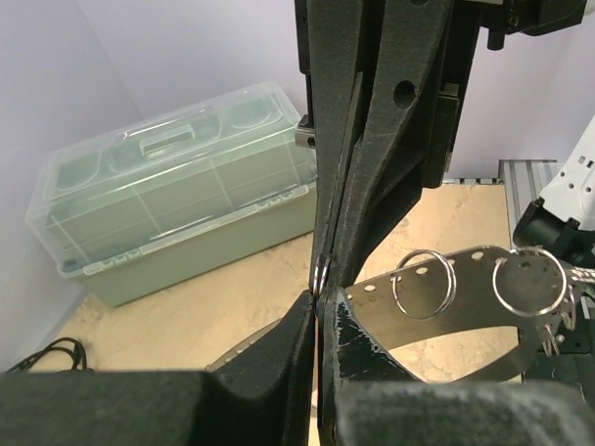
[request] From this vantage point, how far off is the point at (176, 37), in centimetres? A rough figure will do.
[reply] 79 centimetres
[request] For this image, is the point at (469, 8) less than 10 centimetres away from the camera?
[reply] No
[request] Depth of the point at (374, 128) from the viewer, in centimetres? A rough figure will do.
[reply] 15 centimetres
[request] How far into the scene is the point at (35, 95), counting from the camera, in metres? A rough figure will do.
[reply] 0.74 metres
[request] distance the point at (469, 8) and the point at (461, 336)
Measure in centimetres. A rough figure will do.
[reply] 47 centimetres
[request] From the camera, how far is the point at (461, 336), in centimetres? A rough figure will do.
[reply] 54 centimetres
